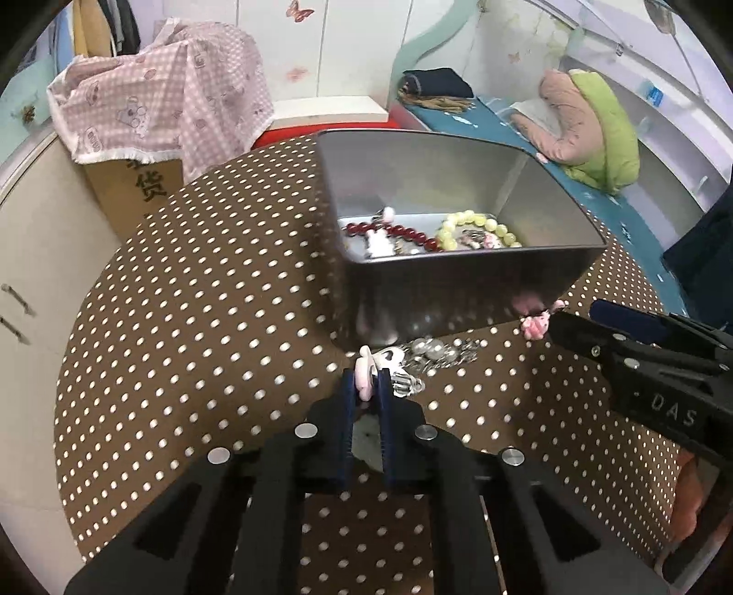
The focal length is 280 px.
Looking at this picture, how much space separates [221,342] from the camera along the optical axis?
0.438 feet

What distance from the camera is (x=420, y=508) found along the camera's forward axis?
0.102m

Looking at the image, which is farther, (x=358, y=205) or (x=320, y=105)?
(x=320, y=105)

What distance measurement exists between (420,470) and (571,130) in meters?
1.486

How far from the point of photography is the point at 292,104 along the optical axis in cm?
106.3

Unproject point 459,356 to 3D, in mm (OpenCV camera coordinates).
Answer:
(48, 26, 142)

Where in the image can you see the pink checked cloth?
(156, 92)

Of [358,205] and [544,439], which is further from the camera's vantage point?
[358,205]

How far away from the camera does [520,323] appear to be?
16.0cm

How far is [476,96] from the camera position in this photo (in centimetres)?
128.0

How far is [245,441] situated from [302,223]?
139 millimetres

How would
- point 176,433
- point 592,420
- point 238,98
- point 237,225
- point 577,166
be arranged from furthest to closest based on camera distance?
point 577,166
point 238,98
point 237,225
point 592,420
point 176,433

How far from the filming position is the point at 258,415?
0.385 feet

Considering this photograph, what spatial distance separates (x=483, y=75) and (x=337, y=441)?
1.898 meters

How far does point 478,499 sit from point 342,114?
130.7cm

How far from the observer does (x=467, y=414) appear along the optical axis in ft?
0.420

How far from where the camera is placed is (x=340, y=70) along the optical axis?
1.049 metres

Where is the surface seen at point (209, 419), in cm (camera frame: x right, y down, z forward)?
(-7.6, 5.4, 11.2)
